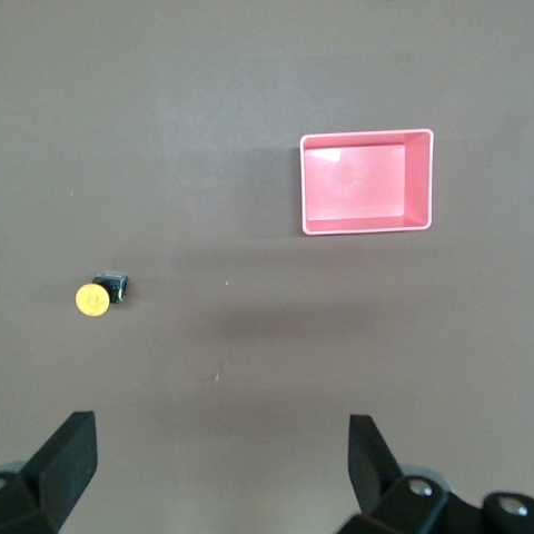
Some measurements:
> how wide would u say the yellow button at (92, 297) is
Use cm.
That'd be about 4.0 centimetres.
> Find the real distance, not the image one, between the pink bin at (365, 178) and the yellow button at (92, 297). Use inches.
Close to 14.3 inches.
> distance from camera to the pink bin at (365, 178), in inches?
The depth is 21.3 inches.
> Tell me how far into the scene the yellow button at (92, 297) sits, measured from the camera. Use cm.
Approximately 50.4 centimetres.
